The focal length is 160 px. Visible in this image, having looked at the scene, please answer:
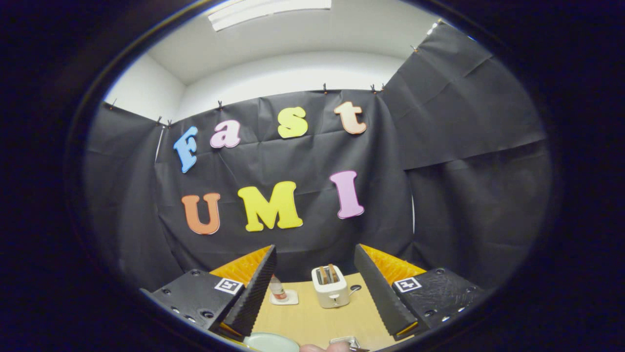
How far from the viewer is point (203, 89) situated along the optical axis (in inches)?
34.31

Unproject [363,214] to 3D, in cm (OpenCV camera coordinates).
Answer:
(26.4, 23.2, 85.8)

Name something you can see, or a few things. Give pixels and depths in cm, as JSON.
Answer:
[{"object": "small bottle", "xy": [277, 288], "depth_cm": 46.6}, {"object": "cream toaster", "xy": [331, 287], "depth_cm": 43.0}]

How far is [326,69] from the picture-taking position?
0.988 m

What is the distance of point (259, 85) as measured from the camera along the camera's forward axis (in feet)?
3.005

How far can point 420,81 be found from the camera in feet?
1.875

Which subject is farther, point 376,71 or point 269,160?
point 376,71

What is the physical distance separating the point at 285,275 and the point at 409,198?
93.4 cm

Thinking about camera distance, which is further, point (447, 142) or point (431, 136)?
point (431, 136)

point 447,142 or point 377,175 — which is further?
point 377,175

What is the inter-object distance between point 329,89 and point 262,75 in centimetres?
57.1

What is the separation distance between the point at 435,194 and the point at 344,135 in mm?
665

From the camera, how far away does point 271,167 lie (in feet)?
2.742

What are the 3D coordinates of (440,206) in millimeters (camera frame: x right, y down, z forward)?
(653, 164, 631)

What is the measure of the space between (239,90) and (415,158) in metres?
1.329

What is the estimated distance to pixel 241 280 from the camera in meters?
0.073

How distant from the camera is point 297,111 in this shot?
90.3 centimetres

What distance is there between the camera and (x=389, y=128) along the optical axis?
0.915m
